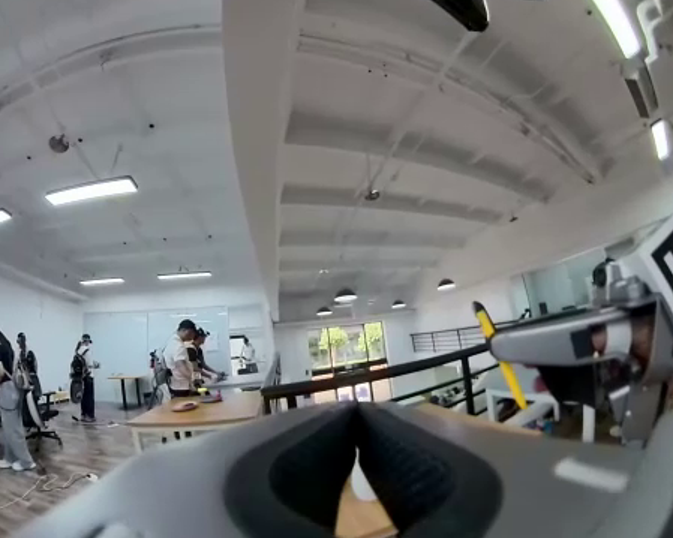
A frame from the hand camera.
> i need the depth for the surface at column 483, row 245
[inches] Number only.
230.3
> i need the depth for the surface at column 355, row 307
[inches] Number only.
288.0
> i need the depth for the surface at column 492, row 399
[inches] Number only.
49.1
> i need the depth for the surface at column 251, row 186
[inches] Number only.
49.6
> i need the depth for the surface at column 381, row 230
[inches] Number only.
217.0
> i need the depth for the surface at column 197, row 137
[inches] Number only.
90.6
